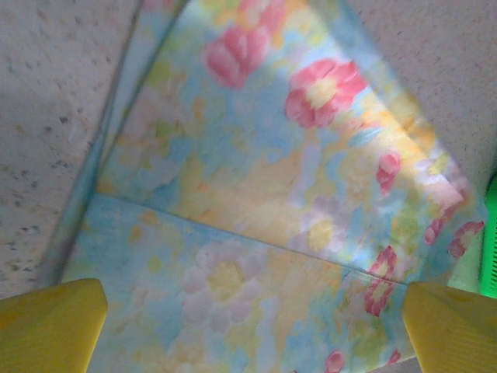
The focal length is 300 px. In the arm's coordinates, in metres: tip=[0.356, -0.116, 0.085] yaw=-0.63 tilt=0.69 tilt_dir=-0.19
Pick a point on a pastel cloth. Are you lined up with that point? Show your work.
Pastel cloth: pixel (278, 186)
Going straight down, the gripper lands at: (167, 232)
Error right in the picture ≈ 0.068 m
Error up in the picture ≈ 0.016 m
Picture right, in the arm's axes = (cos(yaw), sin(yaw)) = (cos(-0.63), sin(-0.63)) = (0.808, -0.589)
Picture up, in the arm's axes = (-sin(yaw), cos(yaw)) = (0.589, 0.808)
Move = error right × picture right + error up × picture up = 0.068 × (0.808, -0.589) + 0.016 × (0.589, 0.808) = (0.064, -0.027) m
Target = tip + move = (0.356, -0.116) + (0.064, -0.027) = (0.420, -0.143) m
Distance to move = √(0.064² + (-0.027)²) = 0.069 m
Lined up (within 0.02 m)? 0.069 ≥ 0.02, so no
